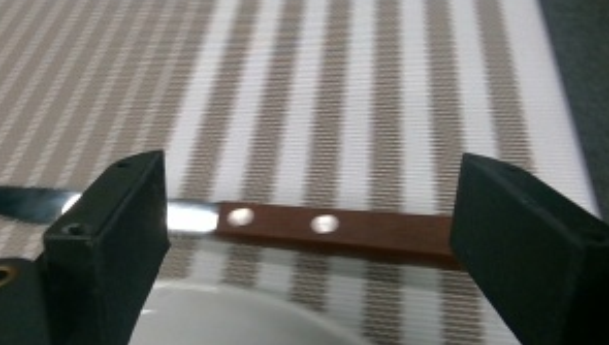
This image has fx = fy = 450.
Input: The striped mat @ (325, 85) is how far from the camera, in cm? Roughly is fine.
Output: 19 cm
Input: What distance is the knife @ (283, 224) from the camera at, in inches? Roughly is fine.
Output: 6 in
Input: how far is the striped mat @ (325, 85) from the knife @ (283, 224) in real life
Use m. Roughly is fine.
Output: 0.07 m
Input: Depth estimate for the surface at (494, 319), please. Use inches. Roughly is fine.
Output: 5 in
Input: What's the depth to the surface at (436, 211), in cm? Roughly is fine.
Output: 16 cm
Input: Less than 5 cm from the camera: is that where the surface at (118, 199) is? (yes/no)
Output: No
